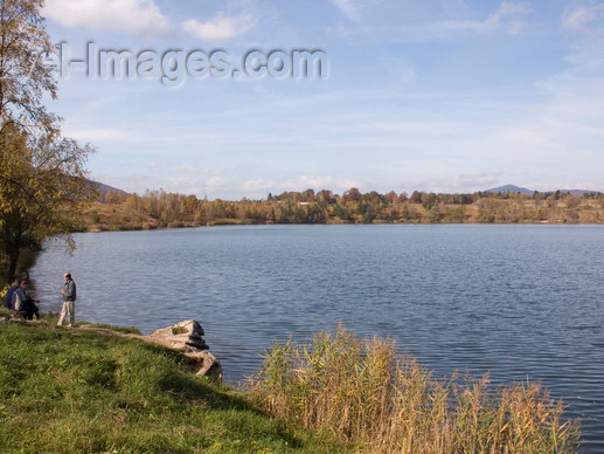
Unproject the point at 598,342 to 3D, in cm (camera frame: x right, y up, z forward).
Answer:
(1263, -490, 2383)

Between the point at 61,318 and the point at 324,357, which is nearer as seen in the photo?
the point at 324,357

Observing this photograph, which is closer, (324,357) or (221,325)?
(324,357)

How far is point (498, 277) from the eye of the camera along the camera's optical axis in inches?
1766

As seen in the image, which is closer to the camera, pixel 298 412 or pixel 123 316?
pixel 298 412

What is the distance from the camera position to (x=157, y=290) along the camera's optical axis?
39.5 m

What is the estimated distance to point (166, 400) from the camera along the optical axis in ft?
35.4

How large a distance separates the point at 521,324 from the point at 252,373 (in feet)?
51.8

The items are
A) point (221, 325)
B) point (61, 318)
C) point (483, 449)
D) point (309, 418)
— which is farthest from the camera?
point (221, 325)

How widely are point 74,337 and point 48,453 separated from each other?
9079 millimetres

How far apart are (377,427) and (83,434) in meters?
7.18

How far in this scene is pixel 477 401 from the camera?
11401 mm

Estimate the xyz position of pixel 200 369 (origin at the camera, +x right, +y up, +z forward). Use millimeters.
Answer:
(-2887, -4023, 15598)

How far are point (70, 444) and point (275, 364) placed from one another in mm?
7359

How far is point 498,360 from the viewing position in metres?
20.9

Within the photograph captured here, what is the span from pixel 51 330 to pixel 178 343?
12.4 ft

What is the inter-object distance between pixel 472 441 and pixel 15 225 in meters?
27.8

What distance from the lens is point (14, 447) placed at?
745 centimetres

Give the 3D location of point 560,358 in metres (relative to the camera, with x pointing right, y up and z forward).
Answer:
(9.85, -5.02, 21.35)

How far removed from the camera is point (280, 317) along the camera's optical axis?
29.0 metres

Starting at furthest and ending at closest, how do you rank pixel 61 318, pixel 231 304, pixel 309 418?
pixel 231 304, pixel 61 318, pixel 309 418

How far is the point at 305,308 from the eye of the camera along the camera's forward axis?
3196cm

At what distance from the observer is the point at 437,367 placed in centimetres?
1981
